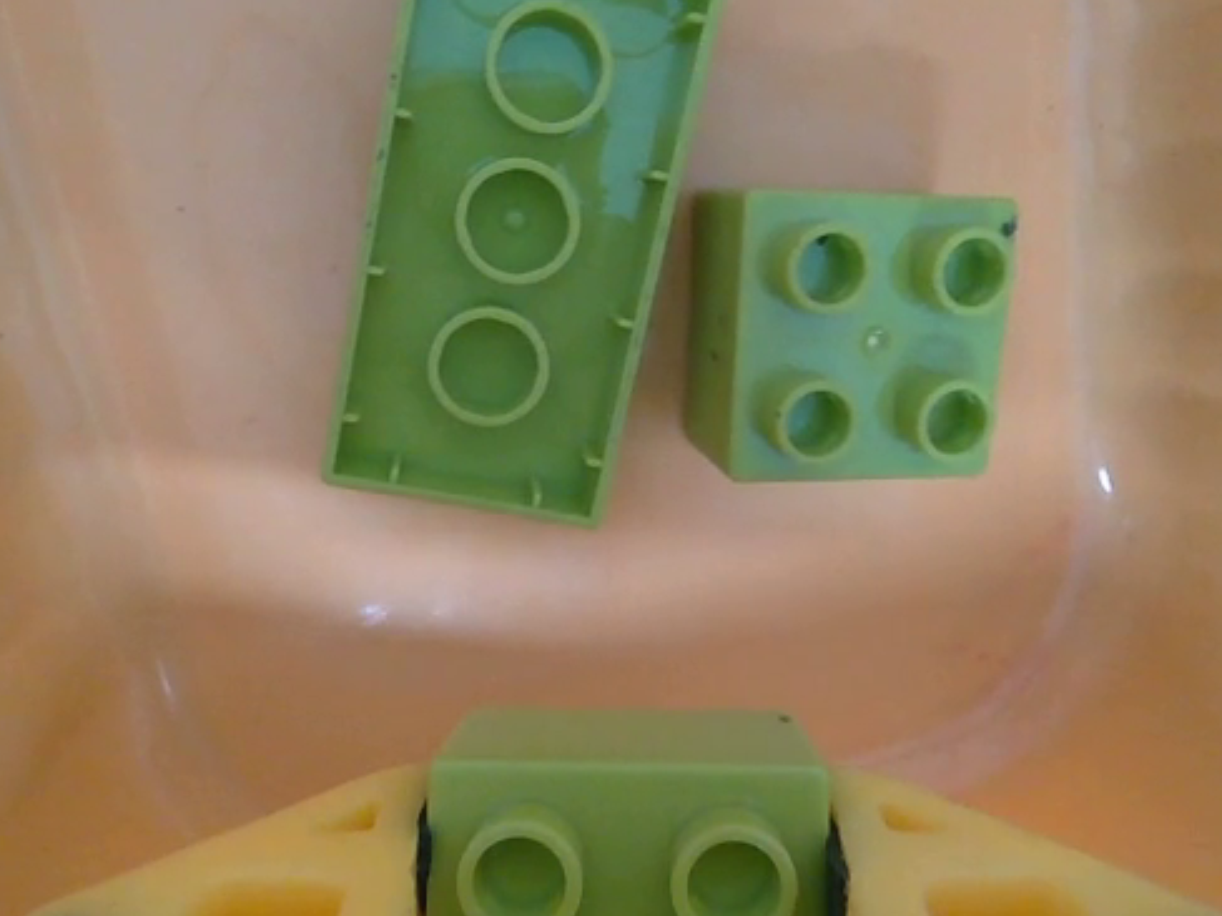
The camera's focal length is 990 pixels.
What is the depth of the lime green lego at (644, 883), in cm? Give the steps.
True span ~ 2.9 cm
Opposite edges: (427, 883), (829, 883)
Apparent span = 829 - 427 = 402 px
Depth = focal length * true span / apparent span = 990 * 2.9 / 402 = 7.1 cm
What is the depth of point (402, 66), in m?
0.10
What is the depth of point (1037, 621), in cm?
14.1
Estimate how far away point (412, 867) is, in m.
0.07
